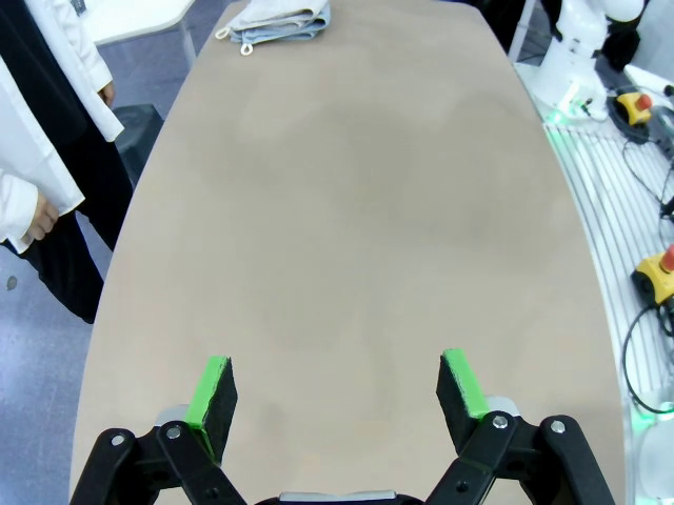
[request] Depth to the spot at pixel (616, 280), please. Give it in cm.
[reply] 55.0
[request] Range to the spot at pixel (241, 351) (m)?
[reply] 0.362
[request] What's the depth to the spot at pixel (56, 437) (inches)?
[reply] 41.9
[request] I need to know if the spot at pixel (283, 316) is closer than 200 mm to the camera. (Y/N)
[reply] N
